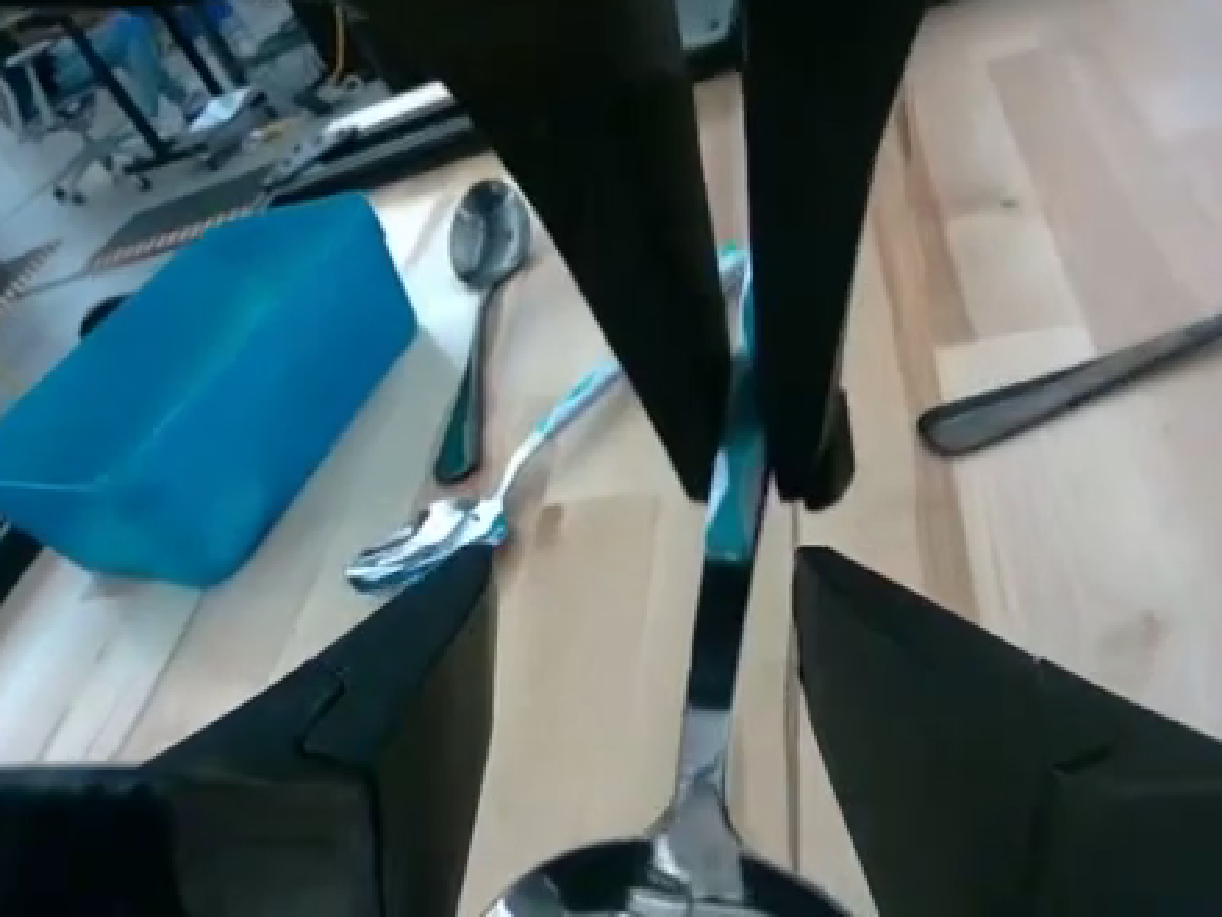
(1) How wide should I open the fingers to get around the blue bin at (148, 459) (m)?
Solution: 0.190 metres.
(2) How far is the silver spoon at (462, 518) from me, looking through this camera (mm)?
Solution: 301 millimetres.
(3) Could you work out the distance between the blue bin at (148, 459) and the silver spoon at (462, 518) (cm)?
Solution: 11.4 centimetres.
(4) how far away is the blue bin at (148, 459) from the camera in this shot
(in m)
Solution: 0.314 metres.
